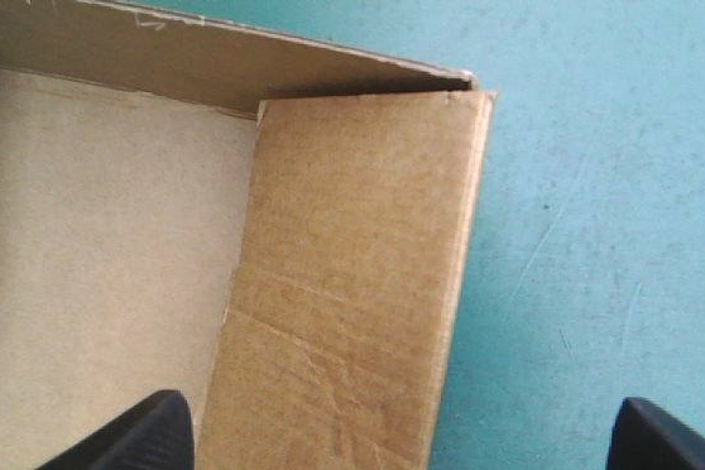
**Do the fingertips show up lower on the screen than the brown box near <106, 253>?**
yes

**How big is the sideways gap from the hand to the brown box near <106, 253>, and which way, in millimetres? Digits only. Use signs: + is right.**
-126

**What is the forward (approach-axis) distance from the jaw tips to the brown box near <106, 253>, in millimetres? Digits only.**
153

